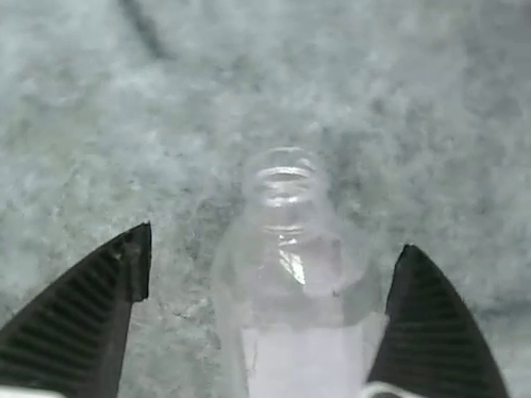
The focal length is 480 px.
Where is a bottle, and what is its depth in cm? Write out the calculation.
Location: (304, 255)
Edge pixels: (212, 284), (380, 284)
Size in pixels = 380 − 212 = 168 px
True size ≈ 4.9 cm
Depth = focal length × true size ÷ size in pixels = 480 × 4.9 ÷ 168 = 14.0 cm
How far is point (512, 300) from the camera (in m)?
0.15
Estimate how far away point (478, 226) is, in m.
0.14
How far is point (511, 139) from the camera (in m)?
0.13
